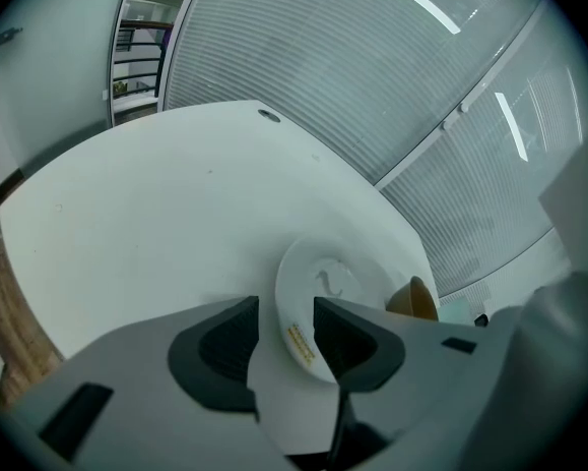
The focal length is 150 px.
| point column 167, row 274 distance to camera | 92 mm |
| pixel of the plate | column 318, row 290 |
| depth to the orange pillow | No orange pillow in view |
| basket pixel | No basket visible |
